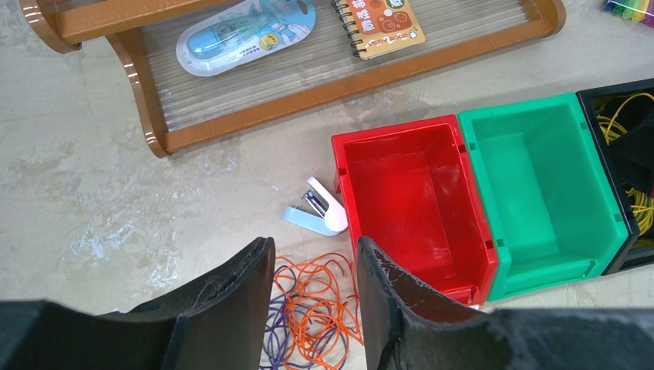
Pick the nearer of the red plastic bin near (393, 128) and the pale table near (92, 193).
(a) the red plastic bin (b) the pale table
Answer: (a)
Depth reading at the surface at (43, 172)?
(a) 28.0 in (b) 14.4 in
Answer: (b)
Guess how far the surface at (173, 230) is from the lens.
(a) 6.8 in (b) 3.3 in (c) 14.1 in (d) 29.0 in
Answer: (c)
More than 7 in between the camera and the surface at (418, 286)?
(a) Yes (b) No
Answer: (b)
